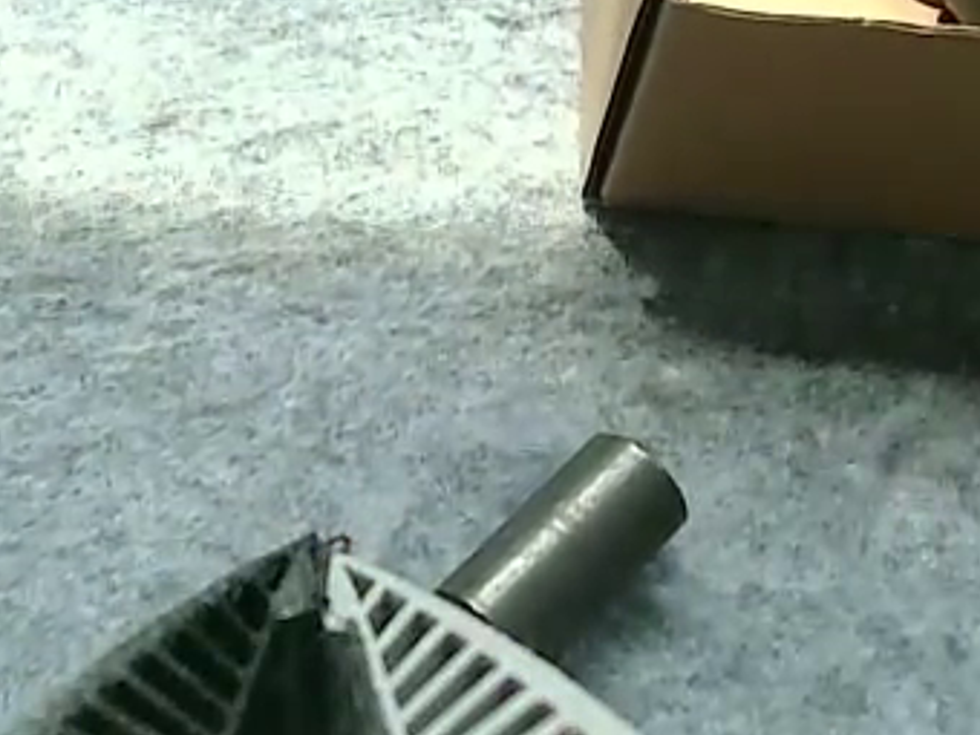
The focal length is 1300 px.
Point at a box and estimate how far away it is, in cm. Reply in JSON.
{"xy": [863, 131], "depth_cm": 19.7}
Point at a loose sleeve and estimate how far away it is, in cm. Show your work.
Location: (575, 537)
Edges: (527, 502), (614, 590)
Span in the image = √((614 − 527)² + (590 − 502)²) = 124 px
Physical span ≈ 1.7 cm
Distance = focal length × physical span / span in the image = 1300 × 1.7 / 124 = 17.8 cm
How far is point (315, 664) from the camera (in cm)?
12.2
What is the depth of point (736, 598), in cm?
18.7
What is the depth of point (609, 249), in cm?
21.7
